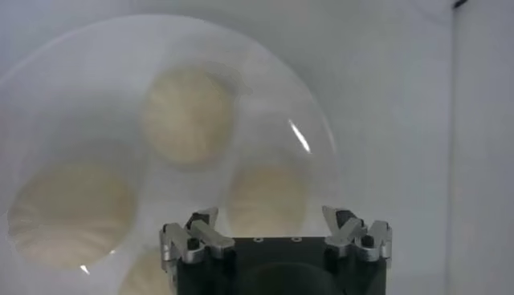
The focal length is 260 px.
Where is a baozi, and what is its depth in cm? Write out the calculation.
Position in the image: (267, 196)
Endpoints: (229, 201), (306, 198)
Size in pixels = √((306 - 229)² + (201 - 198)²) = 77 px
Physical size ≈ 8.1 cm
Depth = focal length · physical size / size in pixels = 260 · 8.1 / 77 = 27.4 cm
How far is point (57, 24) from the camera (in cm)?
21.8
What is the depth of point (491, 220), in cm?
30.4
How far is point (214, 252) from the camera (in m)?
0.145
